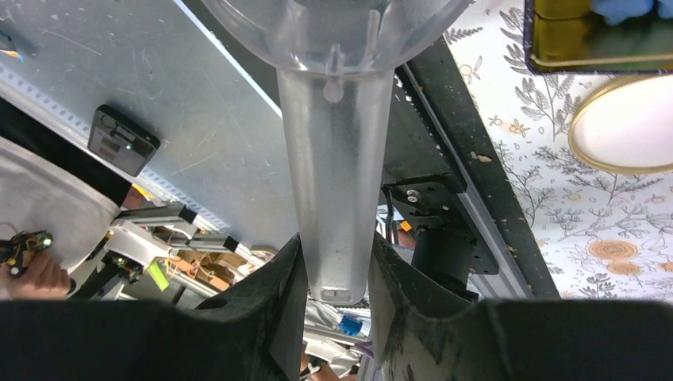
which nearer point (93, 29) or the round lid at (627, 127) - the round lid at (627, 127)
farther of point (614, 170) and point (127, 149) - point (127, 149)
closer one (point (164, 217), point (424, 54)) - point (424, 54)
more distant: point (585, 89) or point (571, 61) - point (585, 89)
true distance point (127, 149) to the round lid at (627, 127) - 54.7 centimeters
